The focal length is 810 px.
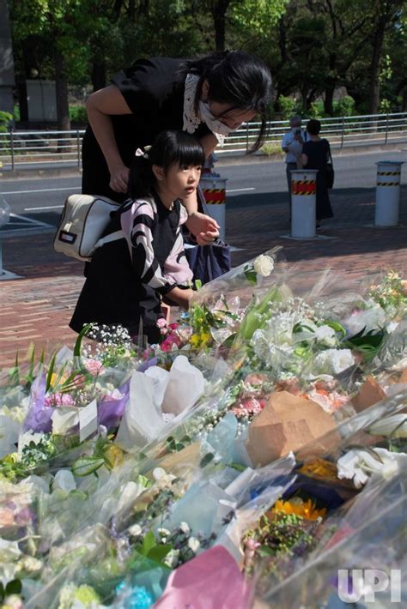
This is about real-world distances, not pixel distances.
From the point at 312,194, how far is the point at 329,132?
19135 millimetres

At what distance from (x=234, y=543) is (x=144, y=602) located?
19cm

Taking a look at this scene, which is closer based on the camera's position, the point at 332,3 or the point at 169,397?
the point at 169,397

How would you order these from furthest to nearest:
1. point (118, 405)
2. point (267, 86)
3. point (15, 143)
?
point (15, 143) → point (267, 86) → point (118, 405)

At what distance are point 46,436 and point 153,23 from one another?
96.9 ft

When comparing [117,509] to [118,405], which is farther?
[118,405]

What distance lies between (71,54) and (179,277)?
2335 centimetres

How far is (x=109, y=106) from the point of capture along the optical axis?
3.24 metres

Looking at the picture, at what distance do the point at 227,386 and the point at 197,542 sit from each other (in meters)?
0.68

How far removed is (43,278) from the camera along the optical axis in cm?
810

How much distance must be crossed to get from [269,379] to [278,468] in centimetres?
61

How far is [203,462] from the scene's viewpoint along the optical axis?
176cm

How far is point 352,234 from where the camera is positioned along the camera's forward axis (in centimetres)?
1084

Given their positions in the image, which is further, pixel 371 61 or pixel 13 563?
pixel 371 61

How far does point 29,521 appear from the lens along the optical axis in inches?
66.3

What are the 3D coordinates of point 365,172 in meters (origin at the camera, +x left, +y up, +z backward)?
(-3.96, 3.22, -19.80)

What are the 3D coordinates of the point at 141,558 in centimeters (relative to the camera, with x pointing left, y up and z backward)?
(11, -46, -147)

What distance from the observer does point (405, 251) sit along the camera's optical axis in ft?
30.8

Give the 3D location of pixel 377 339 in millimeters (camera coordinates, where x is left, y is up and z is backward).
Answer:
(-533, -107, -2480)

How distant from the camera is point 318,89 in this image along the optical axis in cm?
3772

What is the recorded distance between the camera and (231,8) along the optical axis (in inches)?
1200

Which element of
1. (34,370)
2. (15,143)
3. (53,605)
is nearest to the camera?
(53,605)

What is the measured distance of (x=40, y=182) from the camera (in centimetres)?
1848
